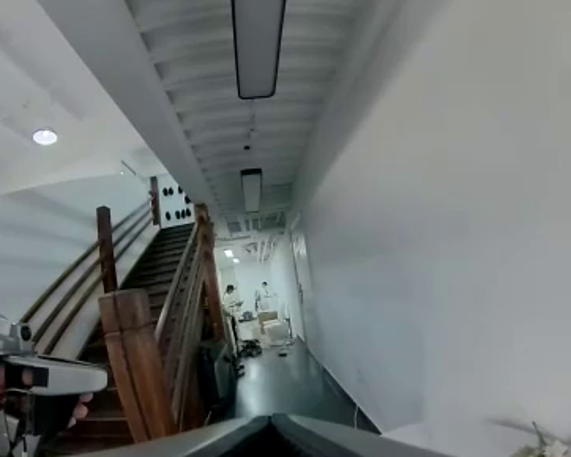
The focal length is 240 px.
the depth at point [333, 265]? Answer: around 218 cm
the depth at point [196, 401]? Answer: around 155 cm
the depth at point [144, 350]? Answer: around 76 cm
the depth at point [343, 289]? Answer: around 197 cm
the depth at point [156, 374]? Answer: around 78 cm
the depth at point [305, 256]? Answer: around 326 cm
